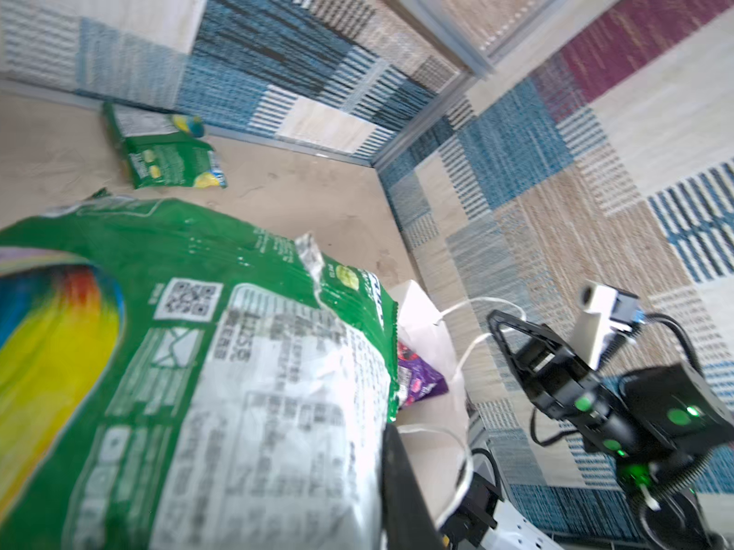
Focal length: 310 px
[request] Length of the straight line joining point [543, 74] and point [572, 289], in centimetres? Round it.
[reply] 44 cm
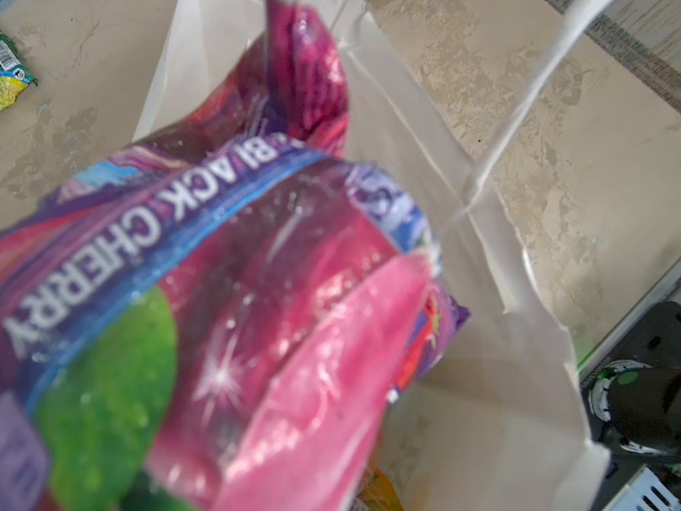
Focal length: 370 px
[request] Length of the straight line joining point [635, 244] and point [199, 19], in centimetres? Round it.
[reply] 46 cm
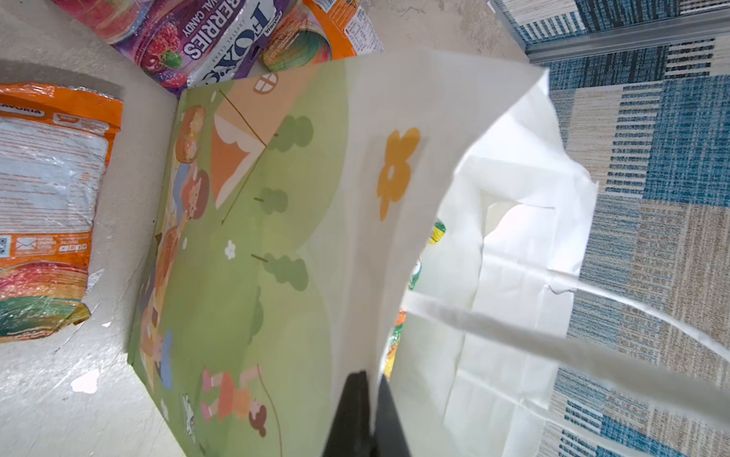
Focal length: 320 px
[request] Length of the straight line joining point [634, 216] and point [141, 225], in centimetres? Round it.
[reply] 80 cm
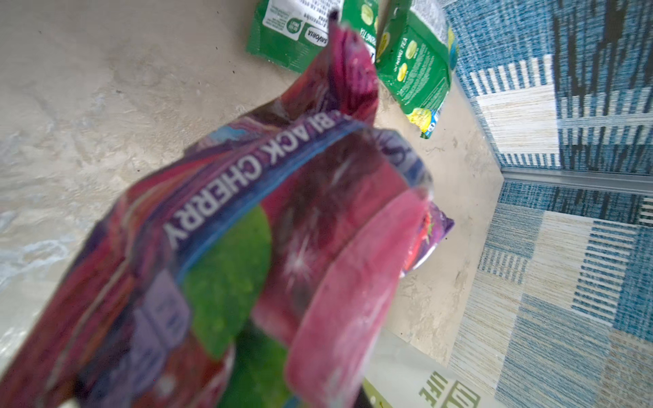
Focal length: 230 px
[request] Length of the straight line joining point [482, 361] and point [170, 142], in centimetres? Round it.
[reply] 85 cm
